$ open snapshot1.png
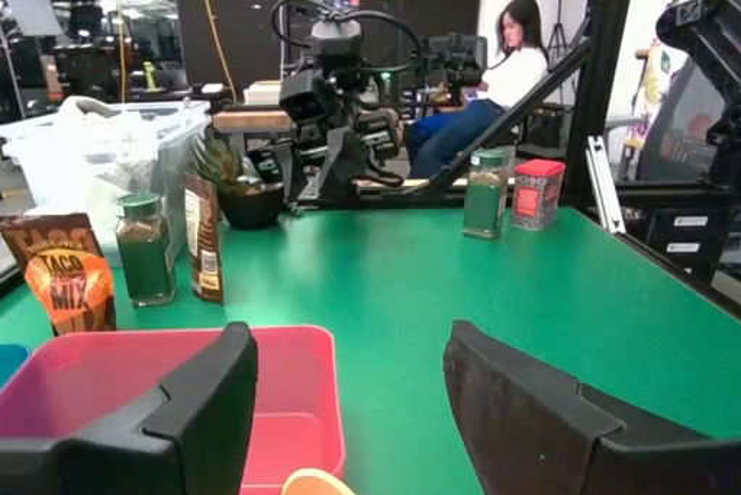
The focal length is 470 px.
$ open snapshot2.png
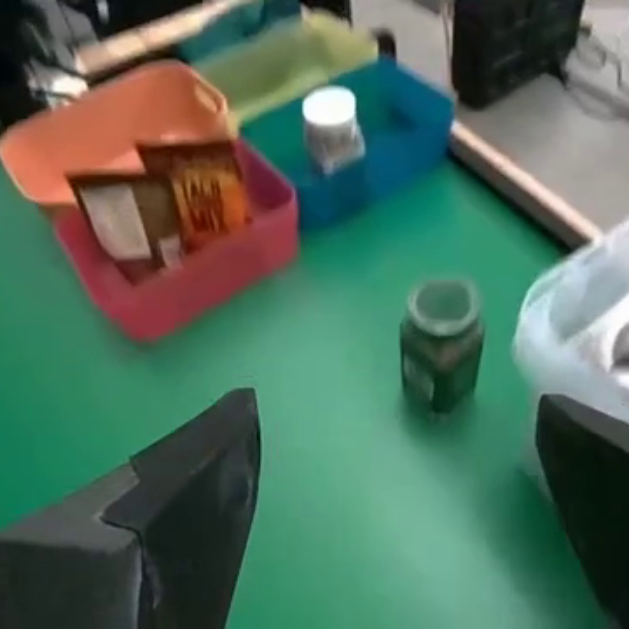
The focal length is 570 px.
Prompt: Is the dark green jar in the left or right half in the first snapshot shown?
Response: left

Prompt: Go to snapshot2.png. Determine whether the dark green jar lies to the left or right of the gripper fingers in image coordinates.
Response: right

